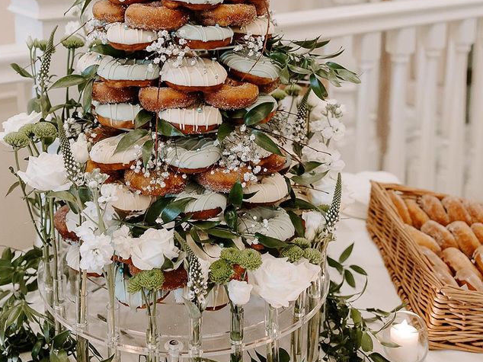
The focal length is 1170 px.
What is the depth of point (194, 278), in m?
1.445
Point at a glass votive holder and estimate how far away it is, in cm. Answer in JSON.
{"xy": [407, 340], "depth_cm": 166.0}
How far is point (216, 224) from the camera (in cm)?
152.7
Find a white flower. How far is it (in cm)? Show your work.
Position in the image: (281, 280)
Edges: (251, 283), (317, 275)
Size in pixels = √((317 - 251)² + (283 - 275)²) = 66 px
True size ≈ 8.4 cm
Distance from the camera = focal length × true size / size in pixels = 1170 × 8.4 / 66 = 148.9 cm
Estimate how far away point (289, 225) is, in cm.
156.1
